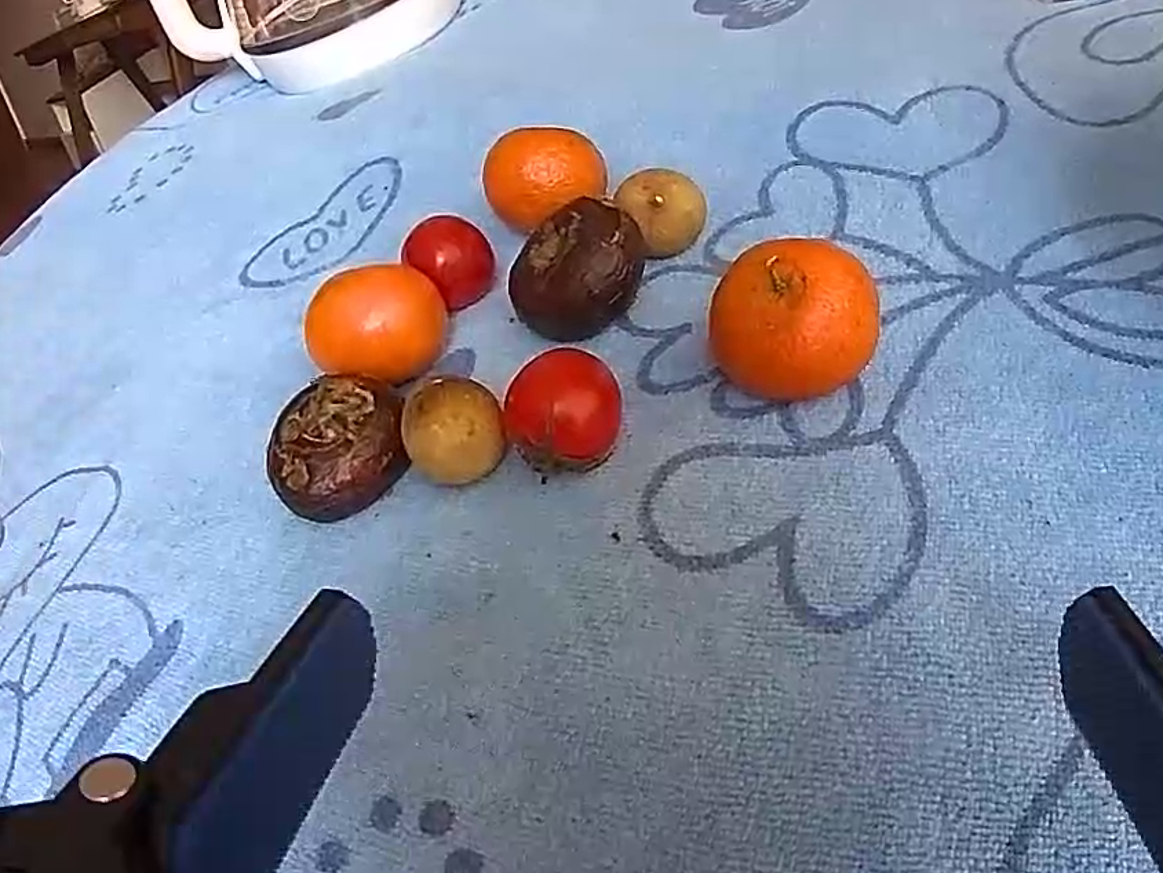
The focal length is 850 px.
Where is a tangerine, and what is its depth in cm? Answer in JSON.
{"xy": [790, 306], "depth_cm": 18.0}
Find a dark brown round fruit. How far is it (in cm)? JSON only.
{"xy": [576, 275], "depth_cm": 21.8}
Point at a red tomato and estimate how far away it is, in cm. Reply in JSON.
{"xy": [445, 250], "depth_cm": 24.2}
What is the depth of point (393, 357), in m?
0.217
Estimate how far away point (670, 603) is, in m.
0.163
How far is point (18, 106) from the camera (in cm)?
335.2
